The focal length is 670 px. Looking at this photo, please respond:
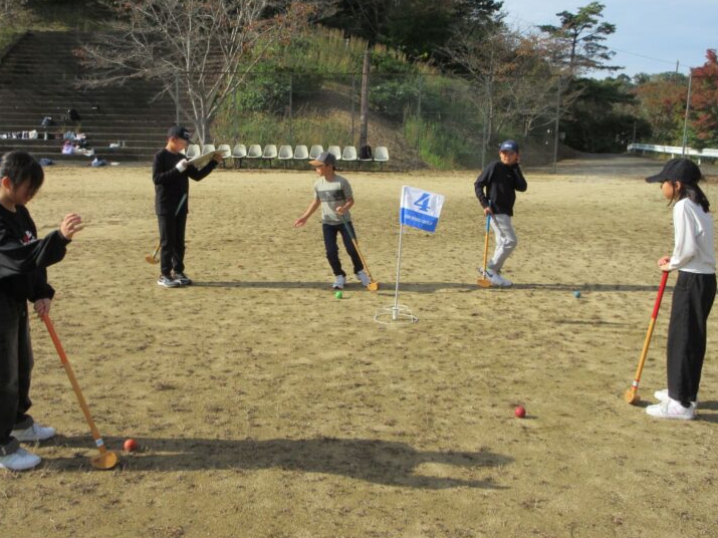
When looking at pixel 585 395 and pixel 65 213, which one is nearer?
pixel 585 395

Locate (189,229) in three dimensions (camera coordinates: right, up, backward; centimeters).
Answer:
(-313, 73, -1236)

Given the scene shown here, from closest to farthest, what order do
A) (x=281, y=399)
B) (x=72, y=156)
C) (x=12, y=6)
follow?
1. (x=281, y=399)
2. (x=72, y=156)
3. (x=12, y=6)

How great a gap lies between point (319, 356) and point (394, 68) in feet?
91.6

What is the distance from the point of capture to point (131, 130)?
89.7ft

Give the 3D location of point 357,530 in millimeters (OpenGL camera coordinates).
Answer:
(-6, -1399, -3641)

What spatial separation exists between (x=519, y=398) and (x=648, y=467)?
47.1 inches

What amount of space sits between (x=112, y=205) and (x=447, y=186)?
10086 millimetres

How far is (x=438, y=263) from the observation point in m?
10.2

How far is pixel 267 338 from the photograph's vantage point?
22.0ft

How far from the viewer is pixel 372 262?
10.1 m

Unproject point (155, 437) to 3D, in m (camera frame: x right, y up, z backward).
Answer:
(-1.40, -1.15, -4.63)

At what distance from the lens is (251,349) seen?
6.37 meters

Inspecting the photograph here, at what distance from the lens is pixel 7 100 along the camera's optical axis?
28276 mm

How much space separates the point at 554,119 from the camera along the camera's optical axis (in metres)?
30.4

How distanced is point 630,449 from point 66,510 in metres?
3.58

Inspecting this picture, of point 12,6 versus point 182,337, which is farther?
point 12,6

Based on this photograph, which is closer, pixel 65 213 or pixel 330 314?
pixel 330 314

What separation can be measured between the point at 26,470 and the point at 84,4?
44.1 m

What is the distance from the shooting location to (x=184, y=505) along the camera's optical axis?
12.6ft

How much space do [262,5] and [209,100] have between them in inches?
159

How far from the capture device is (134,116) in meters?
28.7

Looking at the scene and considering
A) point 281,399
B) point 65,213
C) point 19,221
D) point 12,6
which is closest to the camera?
point 19,221
